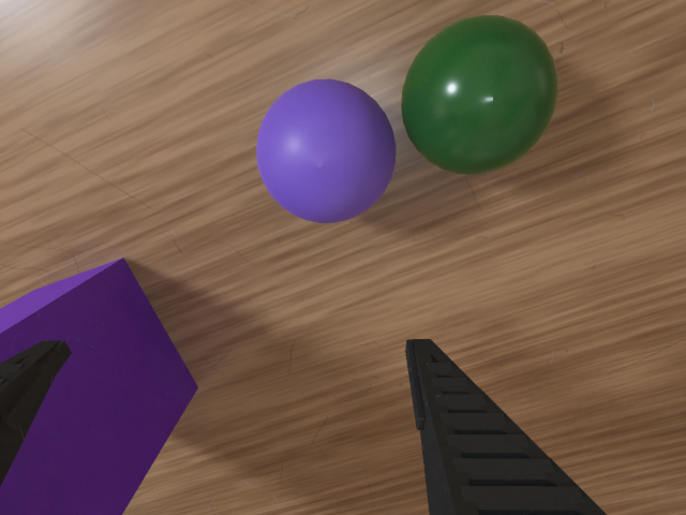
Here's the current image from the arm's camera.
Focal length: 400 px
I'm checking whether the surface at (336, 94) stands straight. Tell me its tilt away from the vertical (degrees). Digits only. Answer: 35
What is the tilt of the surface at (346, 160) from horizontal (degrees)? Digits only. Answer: 22
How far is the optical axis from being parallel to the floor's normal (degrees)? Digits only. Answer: 20
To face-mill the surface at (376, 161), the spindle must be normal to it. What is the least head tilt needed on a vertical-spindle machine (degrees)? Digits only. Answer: 47
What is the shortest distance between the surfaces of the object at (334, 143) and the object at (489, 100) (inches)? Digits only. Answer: 0.2
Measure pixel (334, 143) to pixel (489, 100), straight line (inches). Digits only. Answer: 2.0
